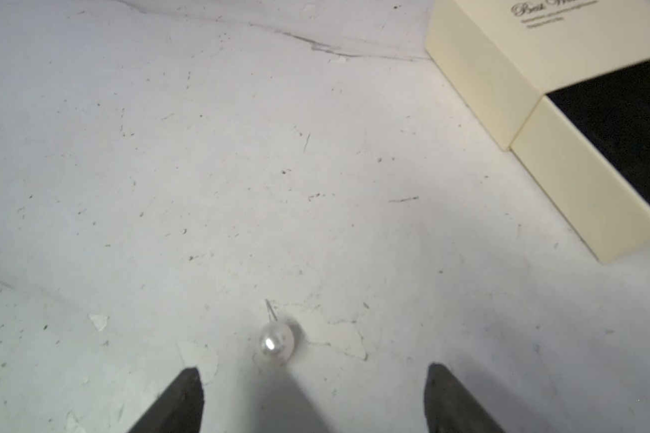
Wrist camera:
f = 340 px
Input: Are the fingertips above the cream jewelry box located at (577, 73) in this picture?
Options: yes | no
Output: no
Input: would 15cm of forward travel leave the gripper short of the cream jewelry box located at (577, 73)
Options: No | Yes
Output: No
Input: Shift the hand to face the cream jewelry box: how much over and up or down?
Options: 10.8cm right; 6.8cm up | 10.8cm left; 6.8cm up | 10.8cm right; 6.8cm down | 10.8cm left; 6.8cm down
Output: 10.8cm right; 6.8cm up
